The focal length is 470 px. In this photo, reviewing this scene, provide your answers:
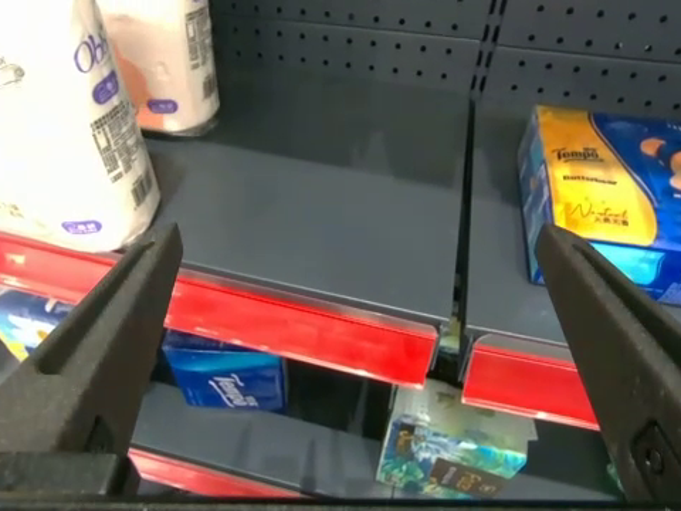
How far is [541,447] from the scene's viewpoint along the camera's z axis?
671 millimetres

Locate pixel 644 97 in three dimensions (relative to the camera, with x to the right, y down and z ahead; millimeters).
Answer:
(294, -153, 457)

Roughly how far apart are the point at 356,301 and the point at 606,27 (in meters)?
0.351

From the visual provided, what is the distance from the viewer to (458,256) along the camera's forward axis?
35.3cm

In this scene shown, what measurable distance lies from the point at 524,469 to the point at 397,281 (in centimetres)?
49.0

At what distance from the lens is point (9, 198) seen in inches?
10.95

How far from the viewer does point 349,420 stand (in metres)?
0.681

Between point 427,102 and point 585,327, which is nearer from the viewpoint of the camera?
point 585,327

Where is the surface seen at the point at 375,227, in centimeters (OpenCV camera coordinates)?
(2.6, -2.0, 34.2)

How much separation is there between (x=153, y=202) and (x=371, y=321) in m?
0.179

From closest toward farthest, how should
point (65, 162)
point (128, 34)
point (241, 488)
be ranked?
point (65, 162)
point (128, 34)
point (241, 488)

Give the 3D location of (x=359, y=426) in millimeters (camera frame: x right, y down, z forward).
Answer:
(28, 249, 677)

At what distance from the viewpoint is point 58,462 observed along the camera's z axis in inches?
2.34

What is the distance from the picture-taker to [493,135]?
437 millimetres

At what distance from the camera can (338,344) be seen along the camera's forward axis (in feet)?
0.956

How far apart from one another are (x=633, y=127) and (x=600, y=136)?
36mm

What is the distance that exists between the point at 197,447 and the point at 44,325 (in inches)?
10.32

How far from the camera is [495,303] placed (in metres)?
0.298

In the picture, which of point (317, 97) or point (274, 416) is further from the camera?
point (274, 416)

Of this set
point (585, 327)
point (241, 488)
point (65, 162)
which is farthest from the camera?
point (241, 488)

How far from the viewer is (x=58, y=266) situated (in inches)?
12.34

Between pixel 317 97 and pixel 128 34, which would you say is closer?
pixel 128 34

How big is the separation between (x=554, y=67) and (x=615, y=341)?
44.0cm
